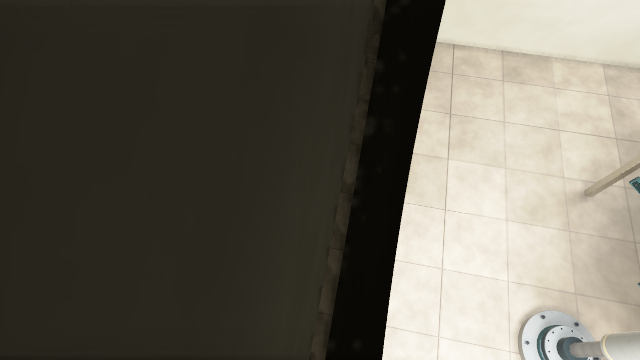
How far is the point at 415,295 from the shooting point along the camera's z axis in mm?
2005

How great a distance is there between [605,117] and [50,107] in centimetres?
316.0

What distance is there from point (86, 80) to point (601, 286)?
257.2cm

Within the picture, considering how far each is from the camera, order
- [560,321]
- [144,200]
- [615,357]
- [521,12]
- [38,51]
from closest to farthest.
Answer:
[38,51]
[144,200]
[615,357]
[560,321]
[521,12]

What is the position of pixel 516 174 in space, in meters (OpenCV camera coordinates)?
(1.239, -0.035, 2.317)

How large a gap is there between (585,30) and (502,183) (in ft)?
4.107

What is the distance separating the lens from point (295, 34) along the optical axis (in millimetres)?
341

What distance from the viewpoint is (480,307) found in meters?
1.974

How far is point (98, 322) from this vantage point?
0.409 feet

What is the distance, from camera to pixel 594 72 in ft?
8.757

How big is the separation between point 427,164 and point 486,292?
0.825 metres

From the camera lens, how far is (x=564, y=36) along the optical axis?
2570 millimetres

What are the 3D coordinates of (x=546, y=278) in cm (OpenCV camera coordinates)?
(125.5, 54.6, 203.6)

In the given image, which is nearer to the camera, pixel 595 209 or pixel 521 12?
pixel 595 209

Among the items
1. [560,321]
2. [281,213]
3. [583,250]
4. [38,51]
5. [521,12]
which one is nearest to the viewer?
[38,51]

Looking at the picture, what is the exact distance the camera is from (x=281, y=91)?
32.5cm

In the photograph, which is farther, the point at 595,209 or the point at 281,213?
the point at 595,209

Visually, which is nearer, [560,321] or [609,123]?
[560,321]

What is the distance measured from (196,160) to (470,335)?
2097mm

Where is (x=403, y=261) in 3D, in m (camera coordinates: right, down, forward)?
(0.474, 0.463, 2.086)

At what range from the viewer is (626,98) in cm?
256.5

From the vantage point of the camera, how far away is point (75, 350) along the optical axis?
0.115 metres

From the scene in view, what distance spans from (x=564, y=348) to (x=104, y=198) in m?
2.171
